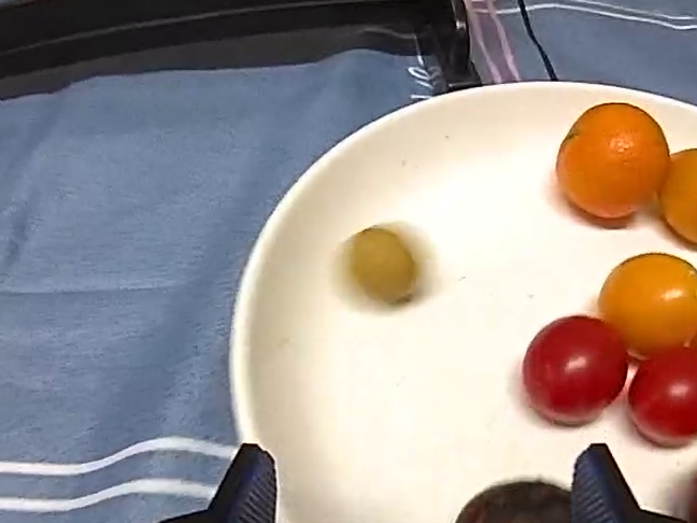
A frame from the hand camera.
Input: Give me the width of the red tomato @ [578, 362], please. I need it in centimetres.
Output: Approximately 3.2 cm.
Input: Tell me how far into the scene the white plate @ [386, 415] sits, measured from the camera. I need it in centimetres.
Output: Approximately 19.7 cm.
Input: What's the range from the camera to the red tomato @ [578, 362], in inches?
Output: Approximately 7.2 in.
